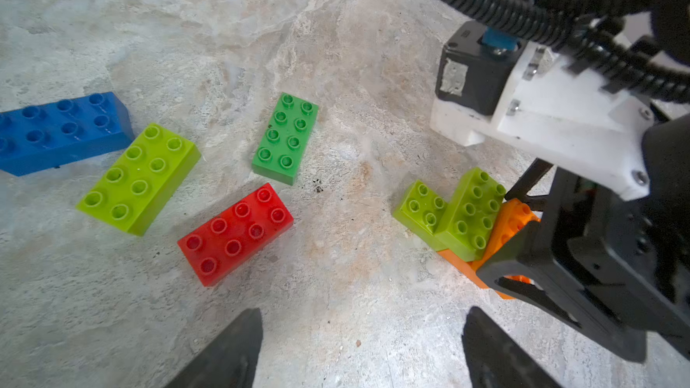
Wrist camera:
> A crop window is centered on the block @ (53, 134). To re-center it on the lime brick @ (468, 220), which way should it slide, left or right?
Right
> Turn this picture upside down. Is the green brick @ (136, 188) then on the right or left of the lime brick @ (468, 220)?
Right
